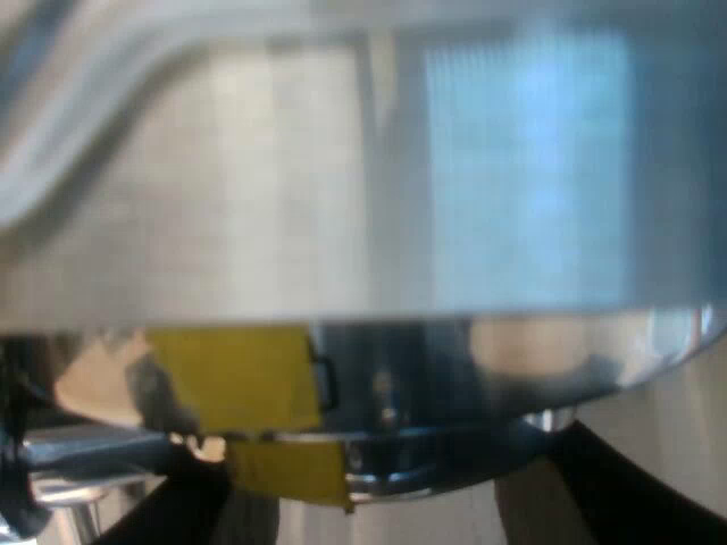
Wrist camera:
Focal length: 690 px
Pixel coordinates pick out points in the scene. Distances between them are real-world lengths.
Please determine how far apart point (163, 508) and point (341, 466) are. Answer in a sentence.
My estimate is 0.02m.
Compute the norm of the vector from point (565, 441) to point (291, 481). Answer in a sentence.
They're about 0.03m apart.
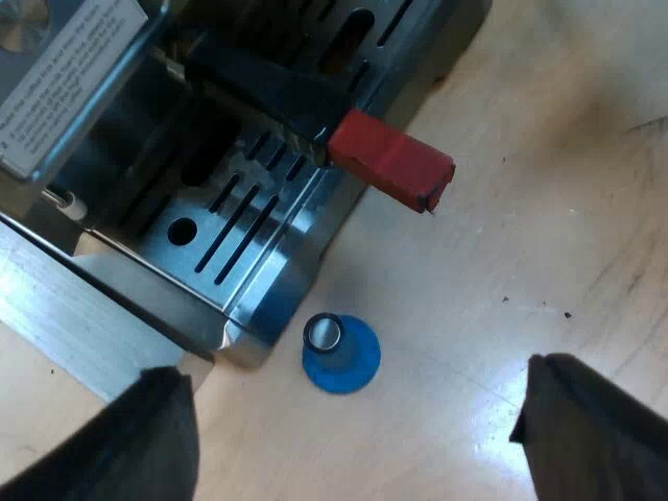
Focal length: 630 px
Please determine how far apart point (176, 364) and point (208, 407) are. Answer in a sentence.
My estimate is 0.05m.
Compute the norm of the vector from point (8, 340) to point (372, 81). Answer in a sentence.
They're about 0.31m apart.
